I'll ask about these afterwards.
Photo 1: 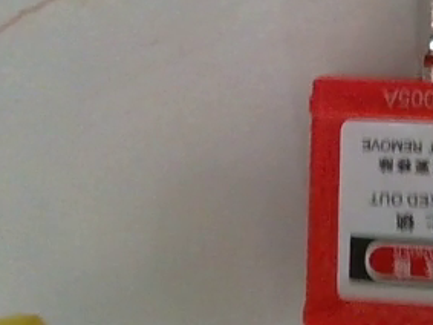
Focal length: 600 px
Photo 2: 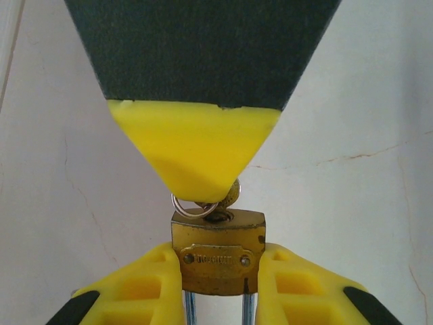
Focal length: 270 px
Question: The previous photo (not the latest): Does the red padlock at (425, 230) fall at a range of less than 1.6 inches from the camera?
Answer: nope

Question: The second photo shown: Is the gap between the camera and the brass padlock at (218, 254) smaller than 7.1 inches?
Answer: yep

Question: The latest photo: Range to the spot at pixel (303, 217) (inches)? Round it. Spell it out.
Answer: eight inches

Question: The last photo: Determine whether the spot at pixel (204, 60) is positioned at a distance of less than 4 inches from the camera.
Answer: yep

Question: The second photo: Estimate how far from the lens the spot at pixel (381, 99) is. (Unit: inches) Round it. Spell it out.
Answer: eight inches

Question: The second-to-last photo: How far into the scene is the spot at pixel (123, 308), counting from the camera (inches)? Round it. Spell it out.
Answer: five inches

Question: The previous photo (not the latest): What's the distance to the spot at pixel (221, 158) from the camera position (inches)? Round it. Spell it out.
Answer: five inches

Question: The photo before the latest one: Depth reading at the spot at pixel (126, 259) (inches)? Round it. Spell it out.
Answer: five inches

